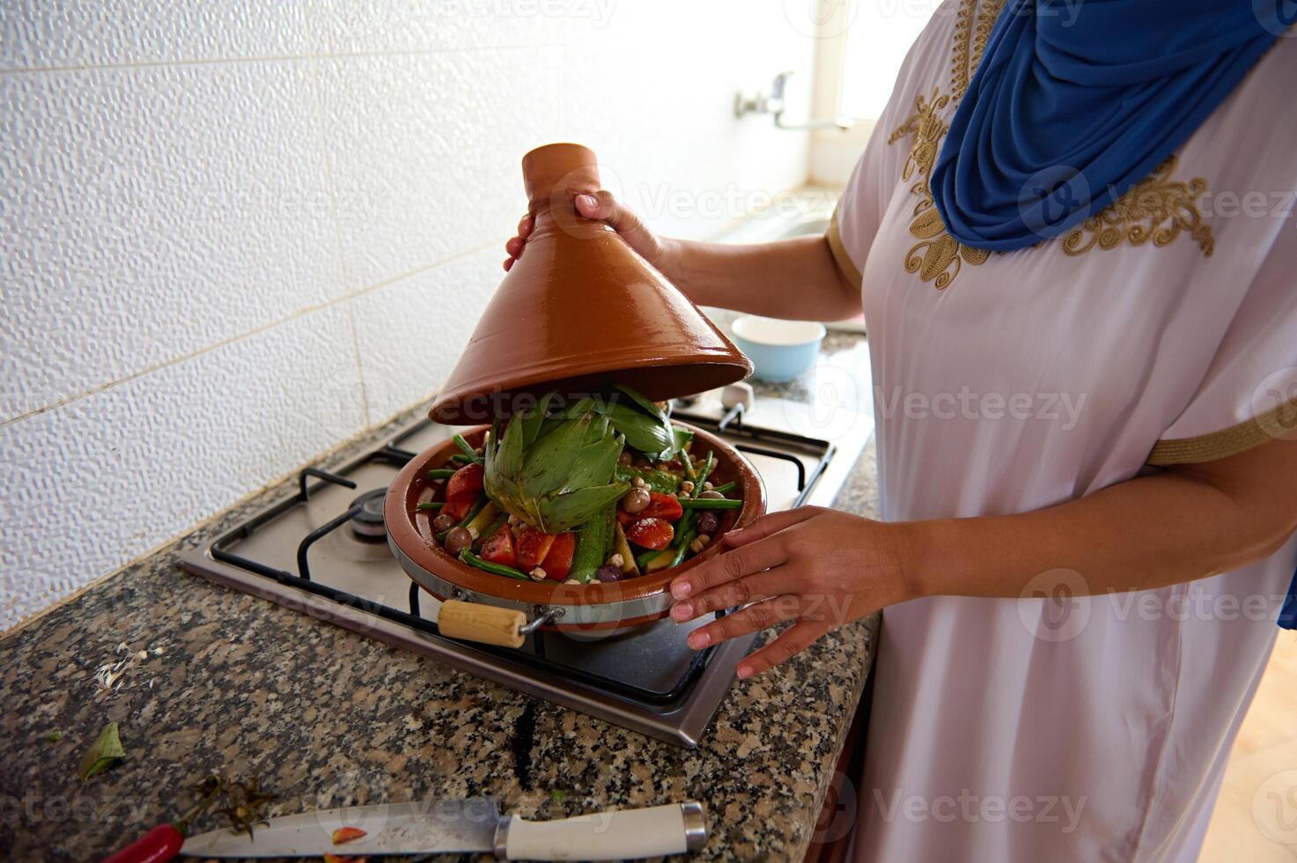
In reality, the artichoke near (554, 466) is 10.3 cm wide.
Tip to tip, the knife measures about 31.9 cm.
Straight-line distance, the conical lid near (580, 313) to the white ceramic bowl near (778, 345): 64.9 cm.
